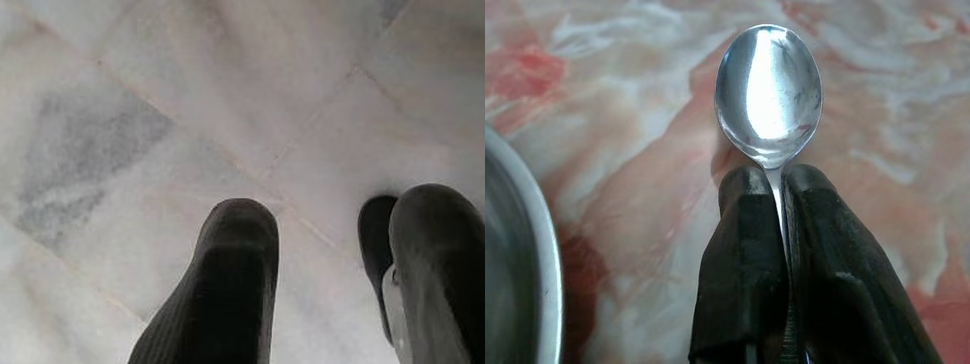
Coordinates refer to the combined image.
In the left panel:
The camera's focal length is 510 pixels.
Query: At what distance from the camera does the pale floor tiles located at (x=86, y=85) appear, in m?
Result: 0.689
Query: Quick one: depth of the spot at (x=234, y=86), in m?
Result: 0.649
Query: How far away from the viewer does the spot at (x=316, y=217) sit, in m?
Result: 0.636
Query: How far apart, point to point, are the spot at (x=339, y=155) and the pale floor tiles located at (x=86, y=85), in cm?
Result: 34.0
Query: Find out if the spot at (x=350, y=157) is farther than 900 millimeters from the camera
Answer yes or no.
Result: No
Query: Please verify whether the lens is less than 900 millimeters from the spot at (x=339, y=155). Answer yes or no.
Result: Yes
